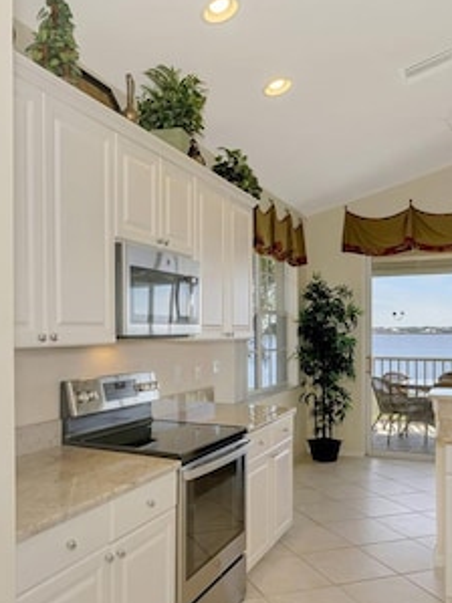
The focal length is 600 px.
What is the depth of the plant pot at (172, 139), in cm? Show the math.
Endpoints: (149, 129), (188, 152)
True size ≈ 22.9 cm
Size in pixels = sqrt((188 - 149)^2 + (152 - 129)^2) = 45 px
Depth = focal length * true size / size in pixels = 600 * 22.9 / 45 = 305.3 cm
